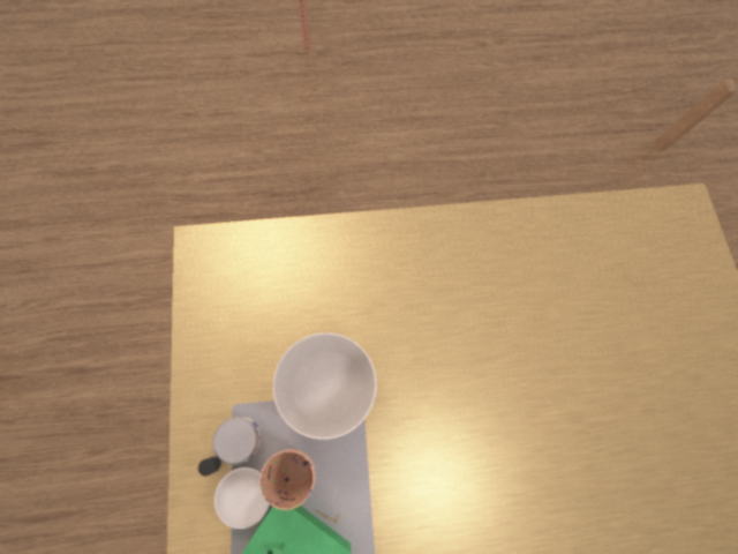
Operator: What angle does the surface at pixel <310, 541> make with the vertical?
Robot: 90°.
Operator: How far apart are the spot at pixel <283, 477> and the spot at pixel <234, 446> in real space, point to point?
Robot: 11.0 cm.
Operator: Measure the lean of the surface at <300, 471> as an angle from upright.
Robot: 90°.
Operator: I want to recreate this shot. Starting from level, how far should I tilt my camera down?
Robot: 73°.
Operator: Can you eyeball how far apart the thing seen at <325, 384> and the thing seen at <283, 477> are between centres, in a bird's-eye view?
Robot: 16.3 cm.
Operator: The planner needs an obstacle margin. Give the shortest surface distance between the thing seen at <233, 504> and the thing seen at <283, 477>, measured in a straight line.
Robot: 1.7 cm.
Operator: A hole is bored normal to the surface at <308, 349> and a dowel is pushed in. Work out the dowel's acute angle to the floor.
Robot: 12°.
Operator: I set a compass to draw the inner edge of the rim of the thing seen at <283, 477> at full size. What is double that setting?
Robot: 8.6 cm.
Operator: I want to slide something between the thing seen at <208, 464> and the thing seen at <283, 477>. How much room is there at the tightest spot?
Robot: 10.5 cm.
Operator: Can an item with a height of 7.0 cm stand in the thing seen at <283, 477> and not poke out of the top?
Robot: Yes.
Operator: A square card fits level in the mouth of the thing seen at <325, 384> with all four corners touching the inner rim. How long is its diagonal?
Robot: 18.0 cm.
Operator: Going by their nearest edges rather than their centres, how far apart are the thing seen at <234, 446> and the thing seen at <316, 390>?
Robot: 7.2 cm.
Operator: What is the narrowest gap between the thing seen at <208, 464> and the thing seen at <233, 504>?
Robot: 2.0 cm.
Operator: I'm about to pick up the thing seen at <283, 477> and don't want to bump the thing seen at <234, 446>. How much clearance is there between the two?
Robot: 4.6 cm.
